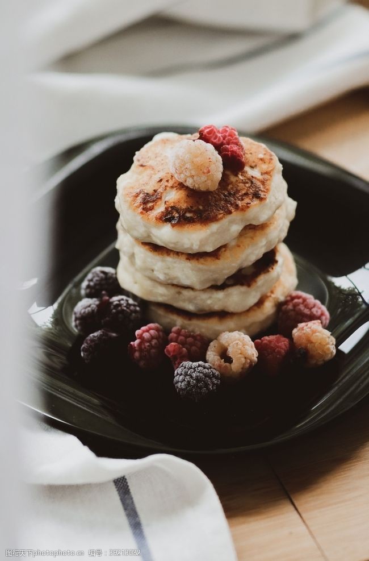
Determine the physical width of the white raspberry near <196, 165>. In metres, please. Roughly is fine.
about 0.02 metres
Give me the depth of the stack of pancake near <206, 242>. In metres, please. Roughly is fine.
about 0.45 metres
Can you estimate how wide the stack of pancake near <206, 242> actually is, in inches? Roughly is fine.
about 3 inches
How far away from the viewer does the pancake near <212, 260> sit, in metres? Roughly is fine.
about 0.45 metres
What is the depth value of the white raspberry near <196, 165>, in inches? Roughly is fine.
about 17 inches
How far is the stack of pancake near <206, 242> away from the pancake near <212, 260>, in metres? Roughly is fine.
about 0.01 metres
